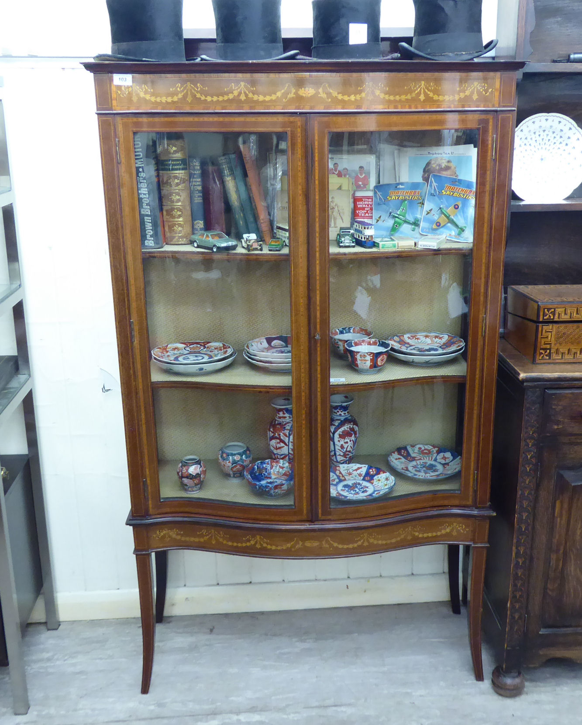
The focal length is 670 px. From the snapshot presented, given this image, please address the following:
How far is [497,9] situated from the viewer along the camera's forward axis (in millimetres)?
1882

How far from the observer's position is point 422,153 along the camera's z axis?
1580 mm

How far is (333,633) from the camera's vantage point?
212cm

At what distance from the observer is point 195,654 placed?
203 cm

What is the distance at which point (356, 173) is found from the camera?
5.17 feet

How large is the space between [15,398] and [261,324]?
29.2 inches

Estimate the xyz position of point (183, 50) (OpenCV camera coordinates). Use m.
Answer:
(-0.25, -0.72, 1.54)

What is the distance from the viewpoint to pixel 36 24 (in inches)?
72.1

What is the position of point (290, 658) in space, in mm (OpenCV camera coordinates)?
(-1, 886, 2010)

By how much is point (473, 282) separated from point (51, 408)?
129 centimetres

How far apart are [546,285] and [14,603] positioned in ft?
5.70

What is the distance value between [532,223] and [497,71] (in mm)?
615

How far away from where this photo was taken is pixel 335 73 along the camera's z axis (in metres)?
1.45

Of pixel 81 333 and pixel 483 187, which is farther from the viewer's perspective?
pixel 81 333

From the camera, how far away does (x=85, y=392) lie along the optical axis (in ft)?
6.68

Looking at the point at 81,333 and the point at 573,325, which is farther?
the point at 81,333

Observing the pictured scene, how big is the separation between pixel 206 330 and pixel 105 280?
0.42 meters

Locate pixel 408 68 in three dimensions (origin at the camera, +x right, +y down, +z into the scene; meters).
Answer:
(0.25, -0.64, 1.46)

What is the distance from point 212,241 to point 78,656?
52.3 inches

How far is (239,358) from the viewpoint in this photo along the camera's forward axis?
5.69 ft
